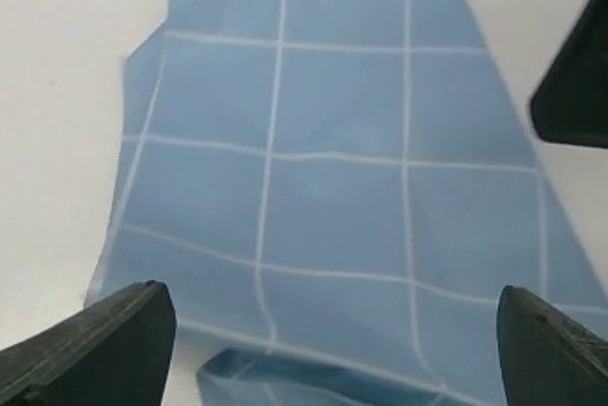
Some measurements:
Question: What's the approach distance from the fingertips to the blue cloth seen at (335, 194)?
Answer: 8.0 inches more.

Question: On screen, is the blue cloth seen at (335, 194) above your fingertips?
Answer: Yes.

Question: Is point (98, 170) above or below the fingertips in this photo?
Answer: In the photo, point (98, 170) is above the fingertips.

